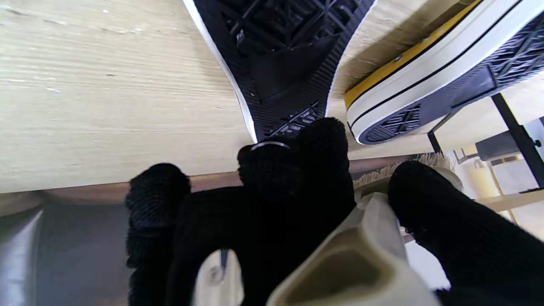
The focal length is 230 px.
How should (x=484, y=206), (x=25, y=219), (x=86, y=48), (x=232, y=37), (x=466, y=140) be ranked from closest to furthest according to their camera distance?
1. (x=484, y=206)
2. (x=232, y=37)
3. (x=86, y=48)
4. (x=25, y=219)
5. (x=466, y=140)

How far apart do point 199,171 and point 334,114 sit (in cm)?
24.1

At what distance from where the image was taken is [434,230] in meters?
0.07

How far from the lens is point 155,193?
0.238 ft

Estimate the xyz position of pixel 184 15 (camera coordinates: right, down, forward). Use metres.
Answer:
(-0.054, -0.078, 0.134)

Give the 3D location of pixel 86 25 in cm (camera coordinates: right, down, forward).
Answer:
(-10.5, -6.9, 12.5)

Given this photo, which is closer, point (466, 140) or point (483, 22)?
point (483, 22)

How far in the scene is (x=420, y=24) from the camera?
0.594 feet

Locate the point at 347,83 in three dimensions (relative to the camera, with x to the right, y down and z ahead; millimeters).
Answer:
(71, -68, 235)

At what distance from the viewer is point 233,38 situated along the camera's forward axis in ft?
0.28

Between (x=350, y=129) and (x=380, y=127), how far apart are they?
2.8cm

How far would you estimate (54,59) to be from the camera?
0.456ft

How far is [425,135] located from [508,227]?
0.48 meters

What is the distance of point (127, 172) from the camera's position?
1.088 ft

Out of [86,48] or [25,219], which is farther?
[25,219]

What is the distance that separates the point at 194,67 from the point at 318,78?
0.10m

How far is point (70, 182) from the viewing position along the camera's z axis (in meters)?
0.32

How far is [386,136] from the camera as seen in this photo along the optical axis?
0.24 m

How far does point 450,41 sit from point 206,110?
0.679 feet

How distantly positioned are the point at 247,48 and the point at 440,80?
0.16 meters

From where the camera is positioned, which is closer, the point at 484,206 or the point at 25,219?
the point at 484,206

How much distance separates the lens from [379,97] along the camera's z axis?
20.7 cm

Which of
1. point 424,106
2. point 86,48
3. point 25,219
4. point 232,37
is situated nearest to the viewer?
point 232,37
